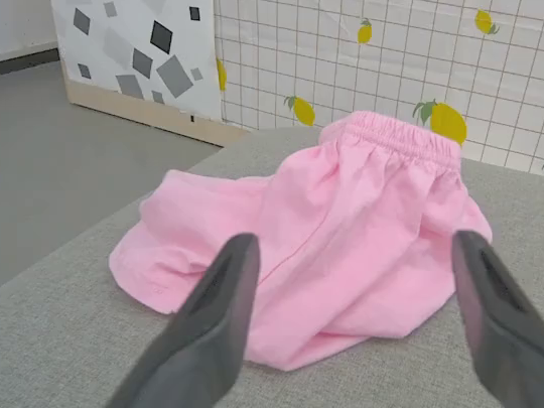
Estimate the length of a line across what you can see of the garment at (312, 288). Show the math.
Real size ≈ 10.8 cm
Edges: (275, 172), (334, 355)
Apparent size = sqrt((334 - 275)^2 + (355 - 172)^2) = 192 px
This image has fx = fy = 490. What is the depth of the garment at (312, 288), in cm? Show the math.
Depth = focal length * real size / apparent size = 490 * 10.8 / 192 = 27.6 cm
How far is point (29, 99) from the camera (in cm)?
154.2
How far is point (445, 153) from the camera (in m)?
0.293
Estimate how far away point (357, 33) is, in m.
1.003
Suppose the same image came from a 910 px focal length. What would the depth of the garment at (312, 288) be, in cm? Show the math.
Depth = focal length * real size / apparent size = 910 * 10.8 / 192 = 51.2 cm
